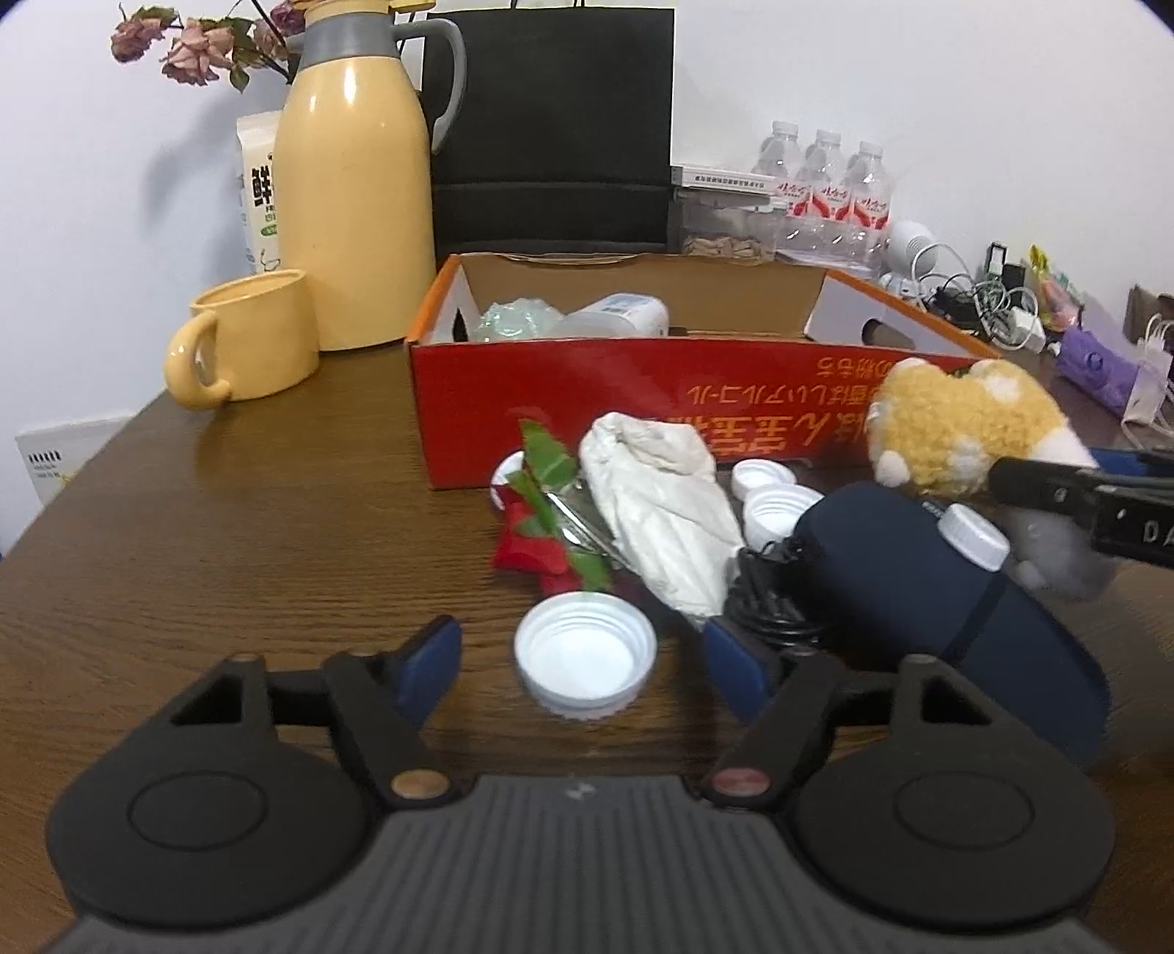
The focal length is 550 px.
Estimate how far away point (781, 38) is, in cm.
48.1
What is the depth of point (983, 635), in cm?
13.2
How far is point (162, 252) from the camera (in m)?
0.562
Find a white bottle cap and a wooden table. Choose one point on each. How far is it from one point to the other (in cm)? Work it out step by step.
White bottle cap: pixel (584, 665), depth ≈ 15.0 cm
Wooden table: pixel (221, 572), depth ≈ 19.9 cm
Difference in the image plane ≈ 15.8 cm
Depth difference = 19.9 − 15.0 = 4.9 cm
Distance = √(difference in the image plane² + depth difference²) = √(15.8² + 4.9²) = 16.5 cm
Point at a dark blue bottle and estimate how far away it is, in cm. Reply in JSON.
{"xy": [919, 587], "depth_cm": 14.8}
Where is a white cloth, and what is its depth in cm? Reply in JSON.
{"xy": [659, 514], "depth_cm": 17.1}
